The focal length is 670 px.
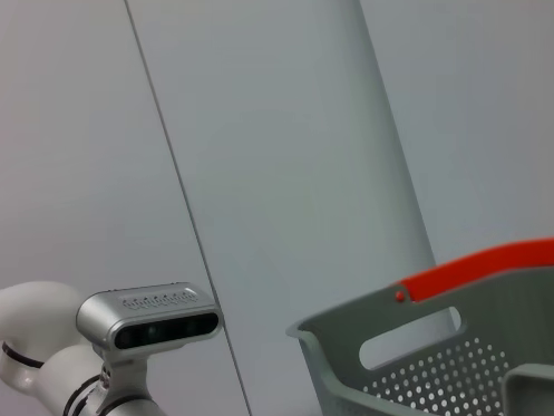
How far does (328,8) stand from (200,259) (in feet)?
1.344

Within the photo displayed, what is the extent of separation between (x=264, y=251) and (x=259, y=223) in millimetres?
39

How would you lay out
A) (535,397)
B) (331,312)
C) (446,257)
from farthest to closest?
(446,257), (331,312), (535,397)

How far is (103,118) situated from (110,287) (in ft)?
0.692

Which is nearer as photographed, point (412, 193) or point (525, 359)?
point (525, 359)

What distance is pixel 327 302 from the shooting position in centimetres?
94.4

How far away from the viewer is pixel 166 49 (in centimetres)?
90.0

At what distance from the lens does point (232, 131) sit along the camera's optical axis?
0.919 meters

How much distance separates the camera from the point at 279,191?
3.063ft

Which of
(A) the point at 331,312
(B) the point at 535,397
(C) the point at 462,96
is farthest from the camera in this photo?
(C) the point at 462,96

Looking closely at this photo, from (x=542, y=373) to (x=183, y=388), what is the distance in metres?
0.650

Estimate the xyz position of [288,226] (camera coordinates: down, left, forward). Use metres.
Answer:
(0.026, -0.015, 0.934)

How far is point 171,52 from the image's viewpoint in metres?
0.901

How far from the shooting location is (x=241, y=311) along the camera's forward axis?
2.956 feet

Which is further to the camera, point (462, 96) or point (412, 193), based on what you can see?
point (412, 193)

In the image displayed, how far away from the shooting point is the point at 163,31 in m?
0.901

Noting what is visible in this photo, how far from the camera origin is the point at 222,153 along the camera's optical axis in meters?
0.911

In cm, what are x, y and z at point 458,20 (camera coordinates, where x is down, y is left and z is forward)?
(-21.1, -20.5, 75.3)

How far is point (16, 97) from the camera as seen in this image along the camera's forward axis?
0.832 metres

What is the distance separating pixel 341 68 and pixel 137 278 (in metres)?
0.415

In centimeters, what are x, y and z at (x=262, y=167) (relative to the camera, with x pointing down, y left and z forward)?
(-5.5, 2.0, 92.8)

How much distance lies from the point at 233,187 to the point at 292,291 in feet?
0.538

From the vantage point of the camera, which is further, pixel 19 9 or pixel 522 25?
pixel 19 9
